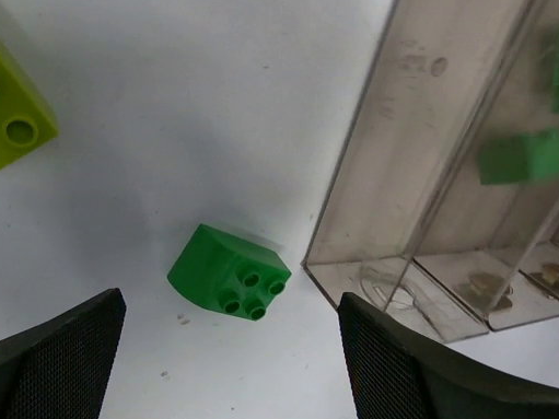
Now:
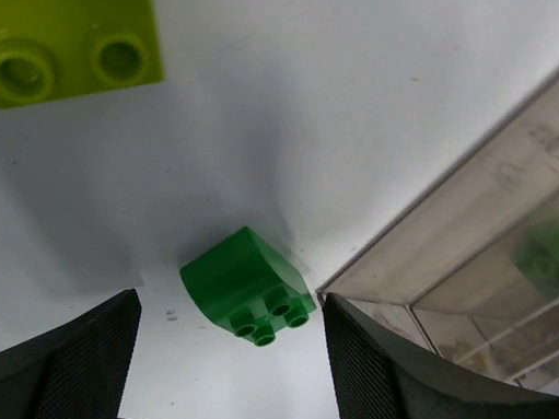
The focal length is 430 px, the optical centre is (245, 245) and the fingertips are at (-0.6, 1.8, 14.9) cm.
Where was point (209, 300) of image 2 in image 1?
[197, 293]
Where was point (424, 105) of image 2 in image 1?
[289, 82]
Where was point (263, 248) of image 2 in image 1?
[221, 237]
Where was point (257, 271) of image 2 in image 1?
[224, 257]
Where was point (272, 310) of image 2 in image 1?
[244, 281]
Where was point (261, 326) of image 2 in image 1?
[250, 301]
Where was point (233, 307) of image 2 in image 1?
[216, 291]
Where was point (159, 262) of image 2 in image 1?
[147, 273]
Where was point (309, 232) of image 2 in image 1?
[260, 213]
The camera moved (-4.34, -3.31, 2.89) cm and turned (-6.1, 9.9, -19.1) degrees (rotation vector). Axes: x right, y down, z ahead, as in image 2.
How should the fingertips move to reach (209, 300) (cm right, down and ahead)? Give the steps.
Same point in image 1: (197, 293)
Lens distortion: small
Corrected for the turn = (197, 293) rotated by (6.1, -9.9, 19.1) degrees = (115, 217)
Disparity in x = 115 - 209 = -94 px
Pixels from centre = 115 - 245 = -130 px
Depth = (focal length × move right - pixels from centre × move ahead) / disparity = (430 × (-4.34) - (-130) × 2.89) / (-94) = (-1866.2 - (-375.7)) / (-94) = -1490.5 / (-94) = 15.9 cm
Right of the camera = (x - centre x) × depth / focal length = (209 - 245) × 15.9 / 430 = -1.3 cm
Down from the camera = (y - centre y) × depth / focal length = (300 - 245) × 15.9 / 430 = 2.0 cm
Offset = (right, down, depth) - fingertips = (-1.3, 2.0, 15.9) - (-0.6, 1.8, 14.9) = (-0.7, 0.2, 1.0) cm
Would closing now pinch that exact spot? yes
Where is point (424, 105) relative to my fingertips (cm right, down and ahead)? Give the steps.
Same point in image 1: (289, 82)
Lens distortion: small
Corrected for the turn = (289, 82) rotated by (6.1, -9.9, 19.1) degrees = (276, 43)
Disparity in x = 276 - 424 = -148 px
Pixels from centre = 276 - 245 = 31 px
Depth = (focal length × move right - pixels from centre × move ahead) / disparity = (430 × (-4.34) - 31 × 2.89) / (-148) = (-1866.2 - 89.59) / (-148) = -1955.79 / (-148) = 13.2 cm
Right of the camera = (x - centre x) × depth / focal length = (424 - 245) × 13.2 / 430 = 5.5 cm
Down from the camera = (y - centre y) × depth / focal length = (105 - 245) × 13.2 / 430 = -4.3 cm
Offset = (right, down, depth) - fingertips = (5.5, -4.3, 13.2) - (-0.6, 1.8, 14.9) = (6.1, -6.1, -1.7) cm
Would closing now pinch that exact spot? no
